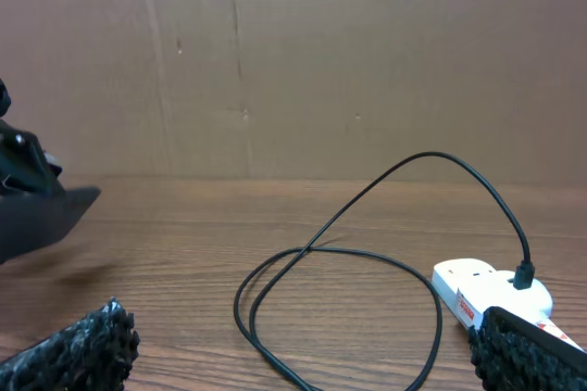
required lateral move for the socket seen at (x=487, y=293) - right
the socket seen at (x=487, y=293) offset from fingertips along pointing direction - 15.7 cm
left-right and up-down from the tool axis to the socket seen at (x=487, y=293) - 14.4 cm right, then 12.3 cm down
